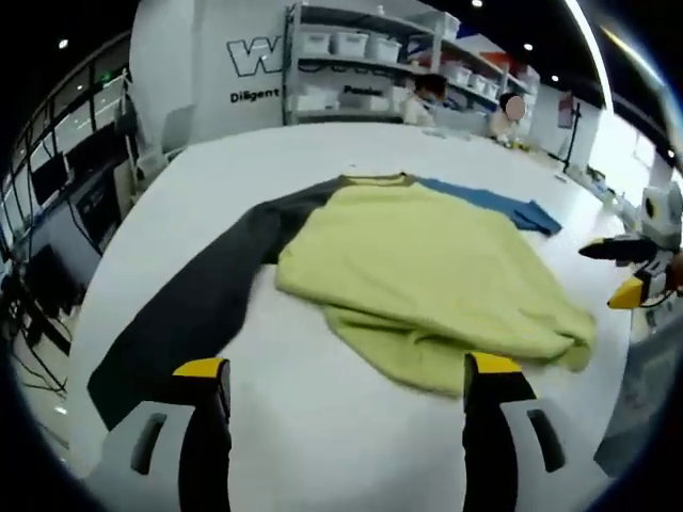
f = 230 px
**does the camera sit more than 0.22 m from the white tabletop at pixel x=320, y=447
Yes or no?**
no

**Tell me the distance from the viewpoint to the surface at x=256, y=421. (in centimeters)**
Roughly 10.6 cm from the viewpoint.

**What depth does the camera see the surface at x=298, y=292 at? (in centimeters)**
The surface at x=298, y=292 sits about 18.3 cm away.

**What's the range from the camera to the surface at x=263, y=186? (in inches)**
Somewhere near 13.7 in.

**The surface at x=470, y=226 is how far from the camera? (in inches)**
Close to 11.0 in.

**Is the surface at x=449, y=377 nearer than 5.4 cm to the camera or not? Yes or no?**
no

